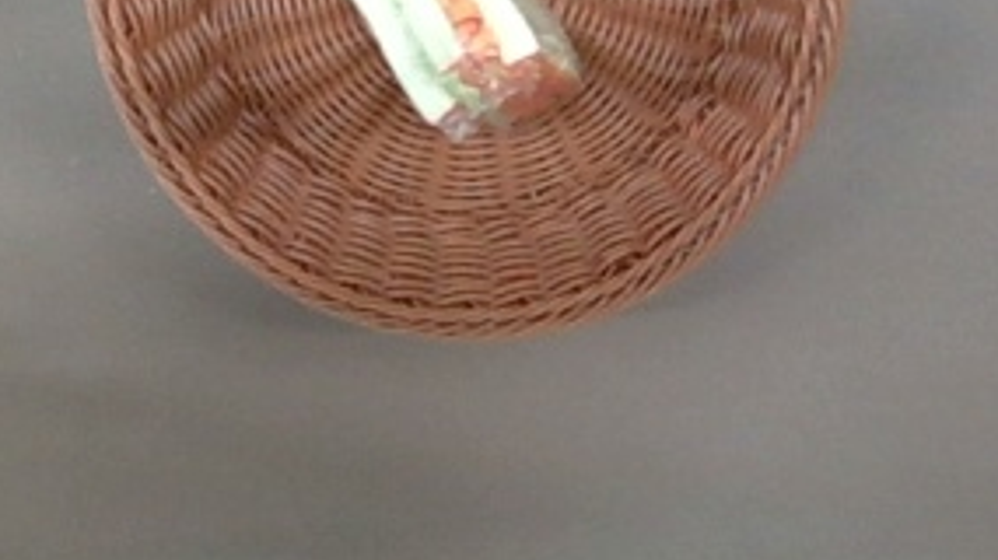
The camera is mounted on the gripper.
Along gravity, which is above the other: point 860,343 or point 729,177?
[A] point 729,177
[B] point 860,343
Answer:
A
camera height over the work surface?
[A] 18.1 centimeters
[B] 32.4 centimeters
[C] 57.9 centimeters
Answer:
C
